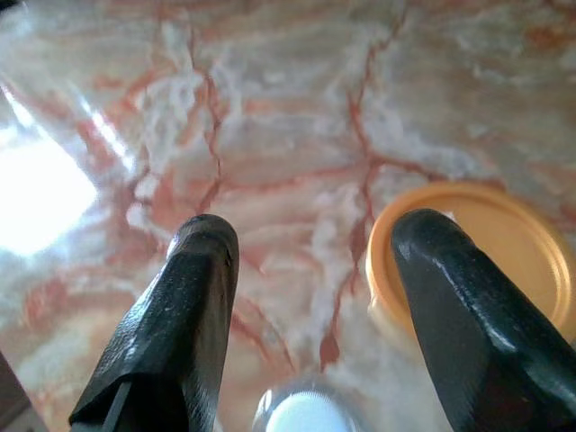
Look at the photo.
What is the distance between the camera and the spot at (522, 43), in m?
The spot at (522, 43) sits about 0.444 meters away.
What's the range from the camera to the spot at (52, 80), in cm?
The camera is 47.3 centimeters from the spot at (52, 80).
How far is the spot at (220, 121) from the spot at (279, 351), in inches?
Roughly 10.0 inches.
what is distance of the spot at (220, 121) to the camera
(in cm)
39.9 centimeters from the camera.
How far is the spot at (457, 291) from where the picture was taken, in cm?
The depth is 6.8 centimeters.
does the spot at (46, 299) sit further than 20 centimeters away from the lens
yes
